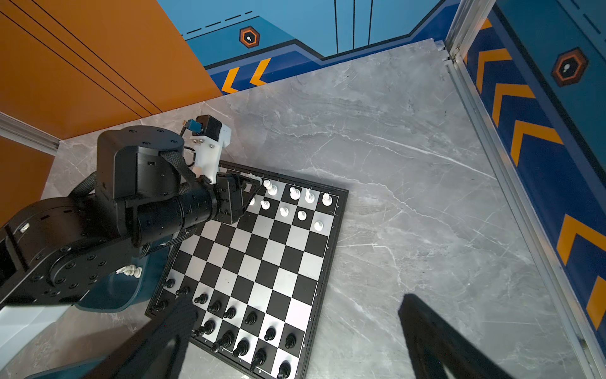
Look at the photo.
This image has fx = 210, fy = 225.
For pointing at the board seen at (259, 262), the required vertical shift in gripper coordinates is down.
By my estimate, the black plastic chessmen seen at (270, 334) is 13.2 inches from the camera.
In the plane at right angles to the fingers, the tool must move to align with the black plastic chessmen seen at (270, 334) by 1.5 inches left and 10.4 inches down.
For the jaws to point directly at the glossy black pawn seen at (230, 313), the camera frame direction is down.
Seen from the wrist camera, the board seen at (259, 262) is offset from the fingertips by 2.4 inches left.
